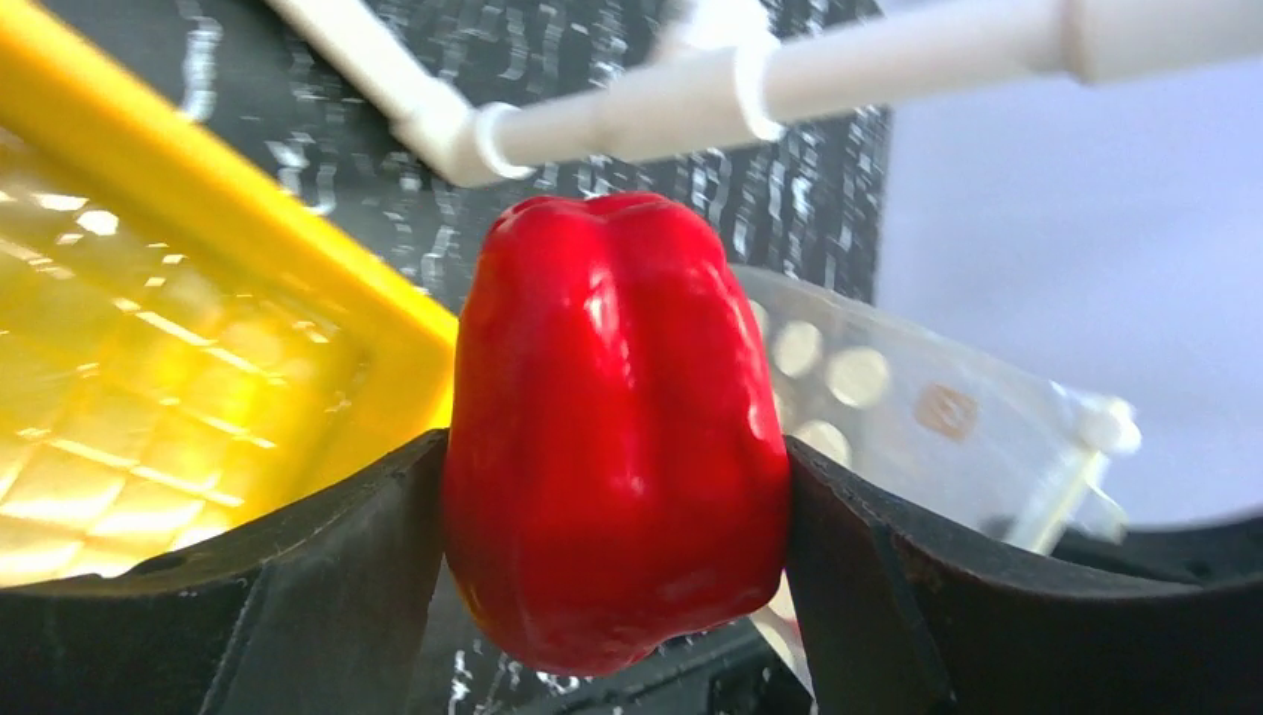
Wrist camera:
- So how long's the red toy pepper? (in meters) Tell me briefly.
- That's around 0.090 m.
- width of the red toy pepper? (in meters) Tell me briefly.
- Probably around 0.060 m.
